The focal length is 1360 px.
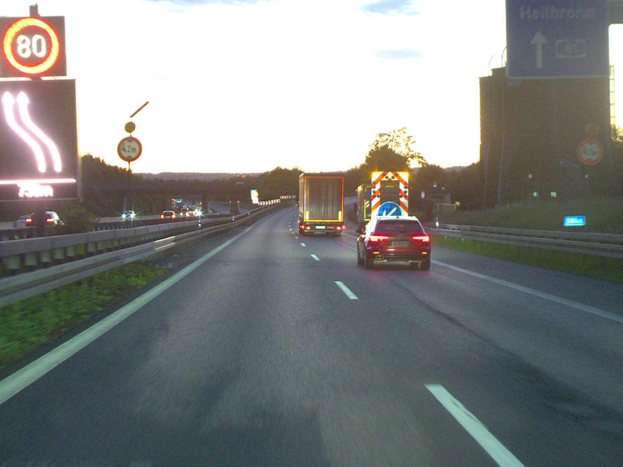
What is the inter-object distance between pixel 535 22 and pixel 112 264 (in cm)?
1881

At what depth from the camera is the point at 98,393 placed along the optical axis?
1163cm

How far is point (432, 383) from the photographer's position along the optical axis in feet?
41.2

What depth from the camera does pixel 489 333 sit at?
17757 mm

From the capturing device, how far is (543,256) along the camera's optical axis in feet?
139

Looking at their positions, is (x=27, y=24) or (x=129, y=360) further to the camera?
(x=27, y=24)

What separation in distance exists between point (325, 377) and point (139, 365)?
209cm

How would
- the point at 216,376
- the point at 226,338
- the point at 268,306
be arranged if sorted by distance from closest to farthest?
the point at 216,376, the point at 226,338, the point at 268,306

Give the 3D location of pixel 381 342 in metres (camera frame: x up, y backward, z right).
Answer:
(-1.29, -16.27, 0.83)

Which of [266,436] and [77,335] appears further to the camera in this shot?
[77,335]

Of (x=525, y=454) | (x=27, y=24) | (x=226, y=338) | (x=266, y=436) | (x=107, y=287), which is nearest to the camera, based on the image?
(x=525, y=454)

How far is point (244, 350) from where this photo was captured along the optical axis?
15.3m

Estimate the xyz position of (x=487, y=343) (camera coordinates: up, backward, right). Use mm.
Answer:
(-1298, -16280, 2096)

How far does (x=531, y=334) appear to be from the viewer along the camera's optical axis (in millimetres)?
17520

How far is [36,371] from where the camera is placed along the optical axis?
1314cm

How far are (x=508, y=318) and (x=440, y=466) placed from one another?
11.8 m

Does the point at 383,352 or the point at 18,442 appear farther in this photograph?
the point at 383,352

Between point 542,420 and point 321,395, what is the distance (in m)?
2.07

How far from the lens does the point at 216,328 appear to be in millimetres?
18124

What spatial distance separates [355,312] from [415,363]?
6.72 m

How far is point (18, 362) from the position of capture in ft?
45.3

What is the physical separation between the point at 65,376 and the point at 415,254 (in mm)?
23180

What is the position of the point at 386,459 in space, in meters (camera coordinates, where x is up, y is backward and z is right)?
(-1.41, -8.61, 0.47)
